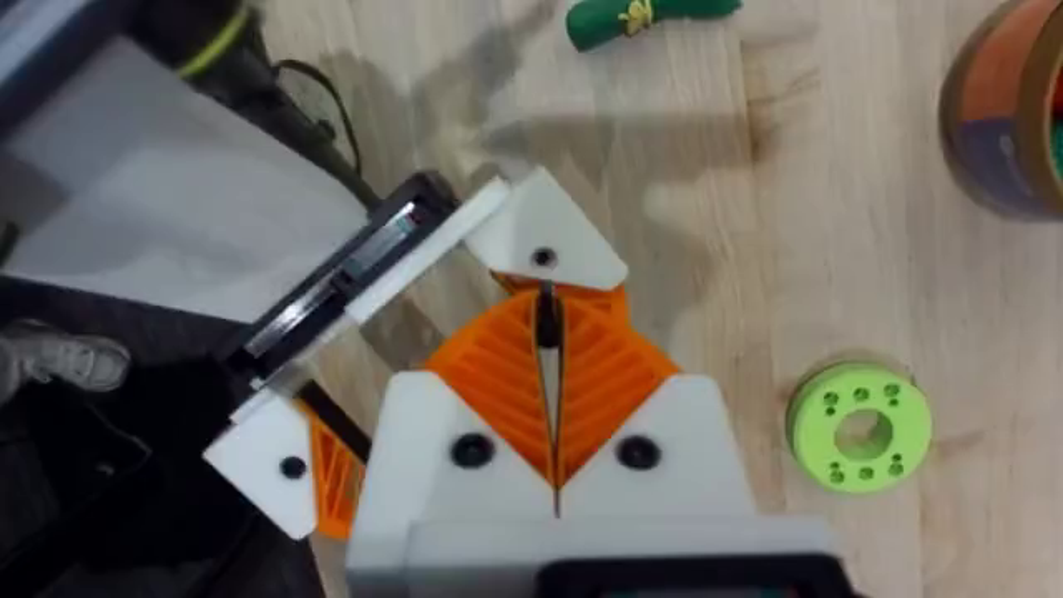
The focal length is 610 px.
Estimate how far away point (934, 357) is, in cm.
40.4
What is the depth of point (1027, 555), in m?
0.43
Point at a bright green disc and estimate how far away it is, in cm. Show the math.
Pixel: (857, 462)
Endpoints: (788, 427), (930, 427)
Apparent size = 930 − 788 = 142 px
Actual size ≈ 9.1 cm
Distance = focal length × actual size / apparent size = 610 × 9.1 / 142 = 39.1 cm
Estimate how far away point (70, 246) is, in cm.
13.3
